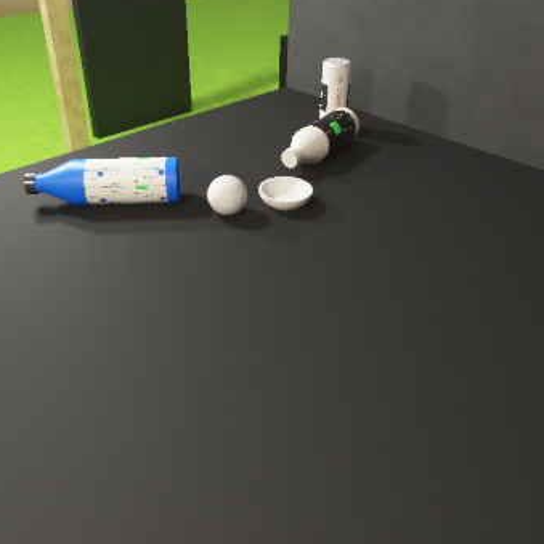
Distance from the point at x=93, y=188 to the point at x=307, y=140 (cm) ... 34.5 centimetres
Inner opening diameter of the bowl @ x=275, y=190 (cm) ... 7.4 centimetres
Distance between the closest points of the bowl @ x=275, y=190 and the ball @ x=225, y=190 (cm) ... 2.2 centimetres
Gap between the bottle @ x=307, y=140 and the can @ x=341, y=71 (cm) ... 1.0 centimetres
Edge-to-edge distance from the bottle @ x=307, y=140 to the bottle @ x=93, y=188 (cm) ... 16.9 centimetres
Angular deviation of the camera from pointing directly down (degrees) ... 54°
